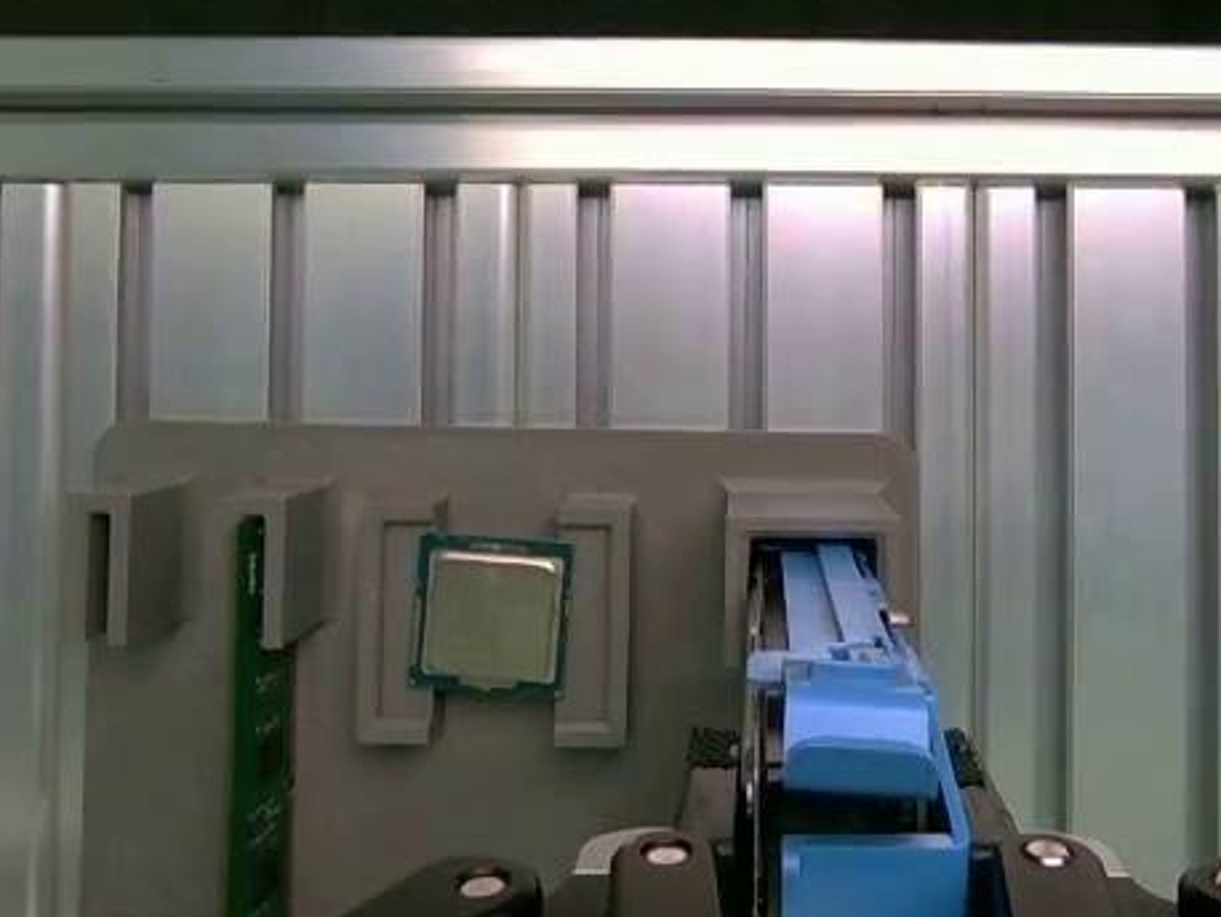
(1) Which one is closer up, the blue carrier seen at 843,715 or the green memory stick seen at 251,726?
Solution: the blue carrier
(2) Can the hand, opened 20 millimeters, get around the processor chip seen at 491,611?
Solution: no
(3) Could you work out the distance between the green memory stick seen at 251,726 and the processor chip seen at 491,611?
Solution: 60 millimeters
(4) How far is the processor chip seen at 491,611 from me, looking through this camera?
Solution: 249 millimeters
